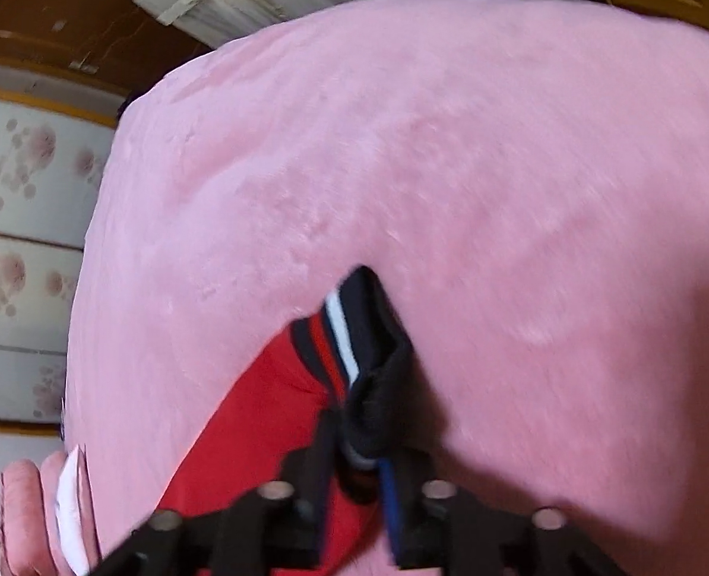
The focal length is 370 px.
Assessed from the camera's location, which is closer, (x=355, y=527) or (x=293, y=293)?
(x=355, y=527)

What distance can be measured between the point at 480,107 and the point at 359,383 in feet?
0.305

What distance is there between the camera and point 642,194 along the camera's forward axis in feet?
0.215

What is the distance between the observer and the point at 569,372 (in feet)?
0.237

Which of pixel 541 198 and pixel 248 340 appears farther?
pixel 248 340

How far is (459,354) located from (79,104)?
8.546 feet

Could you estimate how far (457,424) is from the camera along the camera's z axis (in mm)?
90

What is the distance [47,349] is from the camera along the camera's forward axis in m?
1.643

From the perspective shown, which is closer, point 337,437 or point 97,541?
point 337,437

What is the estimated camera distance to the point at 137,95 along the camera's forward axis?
72.46 inches

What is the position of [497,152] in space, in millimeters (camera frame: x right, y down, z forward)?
(41, -40, 95)

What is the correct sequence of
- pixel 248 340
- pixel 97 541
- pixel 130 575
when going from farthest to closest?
pixel 97 541, pixel 248 340, pixel 130 575

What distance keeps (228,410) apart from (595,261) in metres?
0.160

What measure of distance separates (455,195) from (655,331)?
0.218 ft

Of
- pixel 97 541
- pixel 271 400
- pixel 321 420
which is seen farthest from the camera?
pixel 97 541

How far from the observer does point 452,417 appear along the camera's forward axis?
9.1 centimetres

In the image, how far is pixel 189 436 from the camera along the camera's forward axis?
19.7cm

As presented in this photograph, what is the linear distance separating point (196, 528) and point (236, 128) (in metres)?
0.225

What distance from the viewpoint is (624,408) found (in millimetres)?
61

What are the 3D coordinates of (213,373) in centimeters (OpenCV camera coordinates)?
(-7.7, 4.5, 18.3)

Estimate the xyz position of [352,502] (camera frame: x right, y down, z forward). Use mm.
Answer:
(-1, 66, 98)

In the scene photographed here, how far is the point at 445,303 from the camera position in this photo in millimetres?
99

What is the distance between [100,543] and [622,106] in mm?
1149
